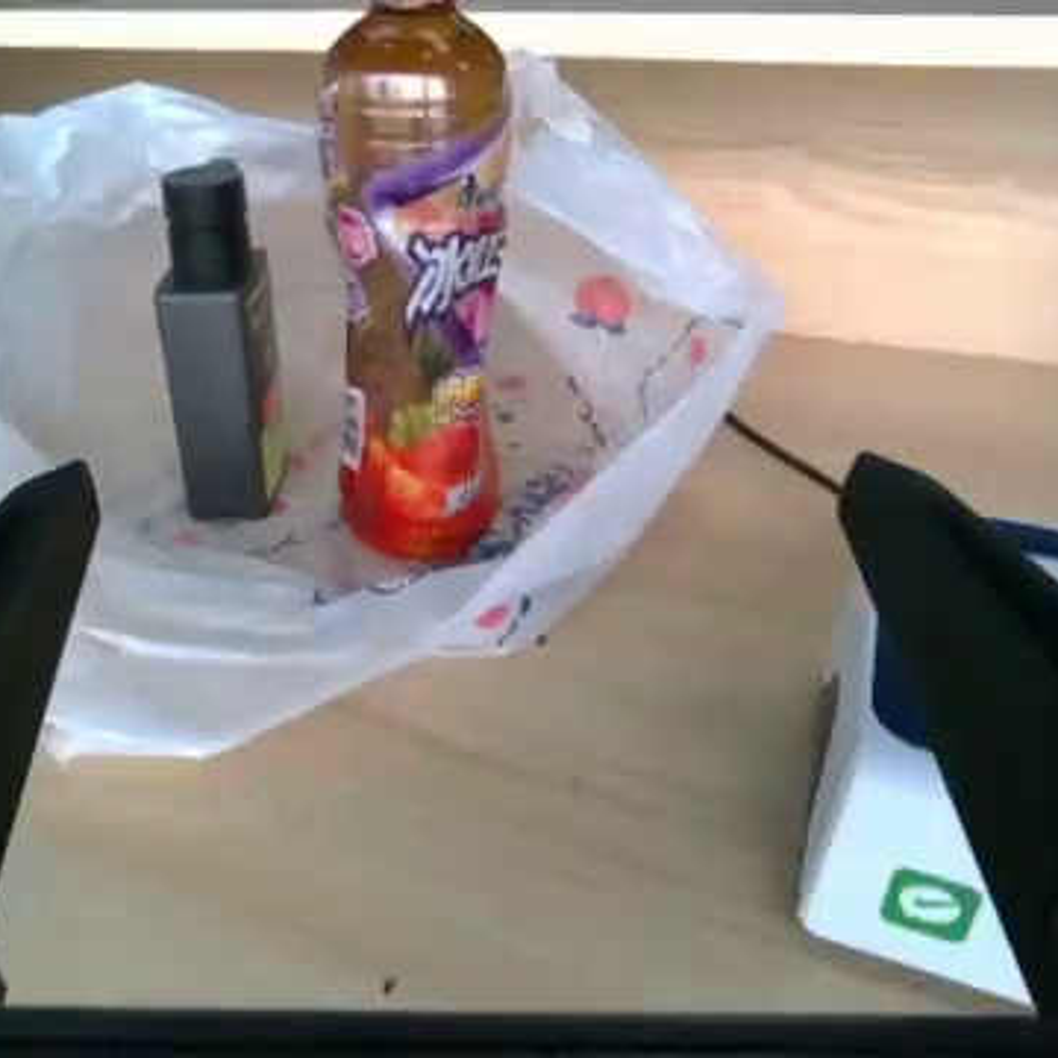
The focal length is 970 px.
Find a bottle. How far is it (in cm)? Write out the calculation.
Pixel: (216, 283)
Endpoints: (201, 167), (234, 518)
Apparent span = √((234 − 201)² + (518 − 167)²) = 353 px
Actual span ≈ 13.5 cm
Depth = focal length × actual span / apparent span = 970 × 13.5 / 353 = 37.1 cm
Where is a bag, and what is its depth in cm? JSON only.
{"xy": [66, 395], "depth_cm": 39.7}
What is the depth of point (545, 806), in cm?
27.8
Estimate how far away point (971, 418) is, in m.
0.46
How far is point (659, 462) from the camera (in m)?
0.33
